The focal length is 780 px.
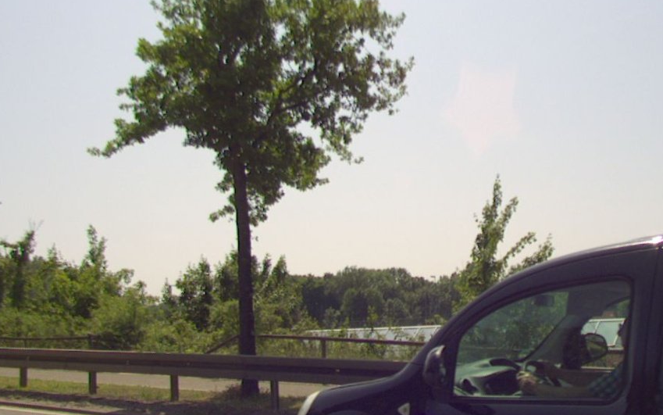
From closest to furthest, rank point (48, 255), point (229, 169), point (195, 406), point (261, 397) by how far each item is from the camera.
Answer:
point (195, 406)
point (261, 397)
point (229, 169)
point (48, 255)

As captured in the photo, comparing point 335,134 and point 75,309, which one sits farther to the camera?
point 75,309

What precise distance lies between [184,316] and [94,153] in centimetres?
994

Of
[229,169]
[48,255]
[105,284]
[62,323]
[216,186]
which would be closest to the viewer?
[229,169]

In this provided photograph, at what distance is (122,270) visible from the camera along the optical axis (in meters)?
26.9

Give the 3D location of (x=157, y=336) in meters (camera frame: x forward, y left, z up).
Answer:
(18.87, 4.12, -3.01)

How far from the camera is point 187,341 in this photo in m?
19.4

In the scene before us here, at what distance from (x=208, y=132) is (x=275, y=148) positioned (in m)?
1.12

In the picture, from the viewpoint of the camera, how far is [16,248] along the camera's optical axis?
28061mm

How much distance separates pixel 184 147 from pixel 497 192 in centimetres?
541

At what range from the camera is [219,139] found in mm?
12457

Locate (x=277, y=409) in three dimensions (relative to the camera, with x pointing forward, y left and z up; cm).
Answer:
(1003, 70, -254)

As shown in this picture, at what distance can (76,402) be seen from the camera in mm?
11617

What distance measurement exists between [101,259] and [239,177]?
42.0 ft

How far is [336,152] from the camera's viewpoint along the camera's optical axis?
12719 mm

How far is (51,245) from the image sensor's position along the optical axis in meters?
25.8

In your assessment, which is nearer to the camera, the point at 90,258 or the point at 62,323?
the point at 62,323

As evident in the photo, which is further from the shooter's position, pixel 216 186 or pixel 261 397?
pixel 216 186

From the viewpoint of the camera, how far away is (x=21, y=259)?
91.8 feet

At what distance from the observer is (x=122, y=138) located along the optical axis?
12.0 m

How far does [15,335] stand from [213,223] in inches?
461

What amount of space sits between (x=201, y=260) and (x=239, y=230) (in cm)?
1239

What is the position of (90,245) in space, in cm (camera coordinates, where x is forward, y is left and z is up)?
(2641, 783, -127)
